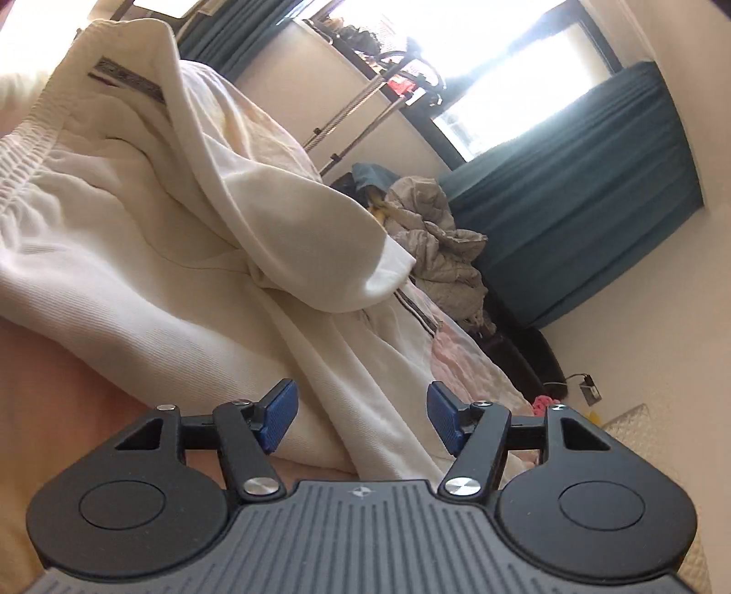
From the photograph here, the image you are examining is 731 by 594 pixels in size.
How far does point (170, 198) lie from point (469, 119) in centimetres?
183.3

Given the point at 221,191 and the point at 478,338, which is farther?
the point at 478,338

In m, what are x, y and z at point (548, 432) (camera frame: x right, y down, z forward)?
(0.048, 0.033, 0.074)

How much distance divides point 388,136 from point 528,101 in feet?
2.830

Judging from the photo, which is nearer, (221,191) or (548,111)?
(221,191)

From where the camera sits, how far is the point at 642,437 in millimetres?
1075

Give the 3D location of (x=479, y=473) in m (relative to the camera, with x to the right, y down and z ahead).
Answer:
(0.025, 0.035, 0.063)

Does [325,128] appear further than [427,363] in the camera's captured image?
Yes

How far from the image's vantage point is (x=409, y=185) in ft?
4.677

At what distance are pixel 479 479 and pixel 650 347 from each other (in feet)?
6.733

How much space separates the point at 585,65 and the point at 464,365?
198.7 cm

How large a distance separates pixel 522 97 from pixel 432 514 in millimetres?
2091

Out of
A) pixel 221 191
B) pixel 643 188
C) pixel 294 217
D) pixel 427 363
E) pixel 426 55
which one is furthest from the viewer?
pixel 643 188

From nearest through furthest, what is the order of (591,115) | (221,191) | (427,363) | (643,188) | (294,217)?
1. (221,191)
2. (294,217)
3. (427,363)
4. (591,115)
5. (643,188)

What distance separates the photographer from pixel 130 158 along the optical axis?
218 millimetres

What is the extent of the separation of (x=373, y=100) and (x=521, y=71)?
0.882 meters

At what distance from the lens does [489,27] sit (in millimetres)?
1328

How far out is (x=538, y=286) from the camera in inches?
77.55

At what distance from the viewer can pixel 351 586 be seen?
0.120 ft

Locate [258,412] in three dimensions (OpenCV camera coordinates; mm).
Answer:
(-33, 34, 101)

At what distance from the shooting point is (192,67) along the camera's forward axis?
15.85 inches

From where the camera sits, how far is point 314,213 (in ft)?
0.913

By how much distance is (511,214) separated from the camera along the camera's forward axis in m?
1.732
